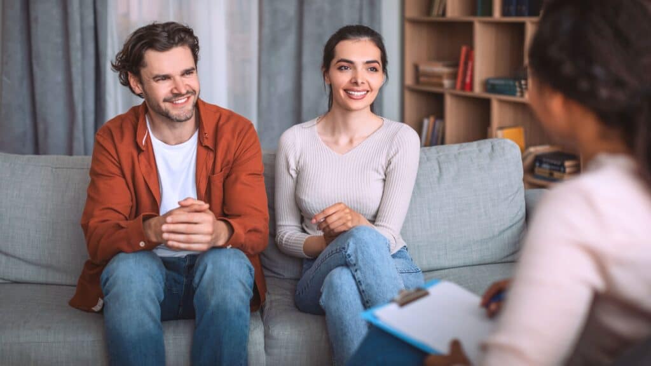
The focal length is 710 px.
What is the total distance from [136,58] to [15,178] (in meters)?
0.55

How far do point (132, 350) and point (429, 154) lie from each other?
1.12 meters

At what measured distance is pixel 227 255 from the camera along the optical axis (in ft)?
5.96

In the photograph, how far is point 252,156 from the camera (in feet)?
6.63

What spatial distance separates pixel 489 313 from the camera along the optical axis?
1.12m

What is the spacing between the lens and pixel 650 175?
862 mm

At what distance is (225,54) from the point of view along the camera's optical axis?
4.05 meters

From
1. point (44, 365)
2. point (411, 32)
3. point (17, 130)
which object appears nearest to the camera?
point (44, 365)

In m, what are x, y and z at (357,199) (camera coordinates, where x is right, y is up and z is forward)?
(0.09, -0.05, 2.06)

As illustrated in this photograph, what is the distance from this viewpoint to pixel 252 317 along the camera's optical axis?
191 centimetres

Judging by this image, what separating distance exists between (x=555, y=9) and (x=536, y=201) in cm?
149

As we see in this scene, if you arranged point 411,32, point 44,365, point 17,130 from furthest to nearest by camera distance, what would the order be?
point 411,32 > point 17,130 > point 44,365

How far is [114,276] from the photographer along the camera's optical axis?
1.75 m

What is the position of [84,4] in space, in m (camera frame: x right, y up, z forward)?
(-1.22, 0.91, 3.60)

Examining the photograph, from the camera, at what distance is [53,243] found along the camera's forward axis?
214 cm

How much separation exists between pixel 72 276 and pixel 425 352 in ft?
4.61

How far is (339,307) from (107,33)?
8.30ft

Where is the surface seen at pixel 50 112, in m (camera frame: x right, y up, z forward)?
(-1.43, 0.37, 3.69)

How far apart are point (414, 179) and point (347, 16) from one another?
2.14 m

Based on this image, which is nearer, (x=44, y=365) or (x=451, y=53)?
(x=44, y=365)

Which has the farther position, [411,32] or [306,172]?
[411,32]

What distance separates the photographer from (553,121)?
95cm

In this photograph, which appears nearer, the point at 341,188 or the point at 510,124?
the point at 341,188
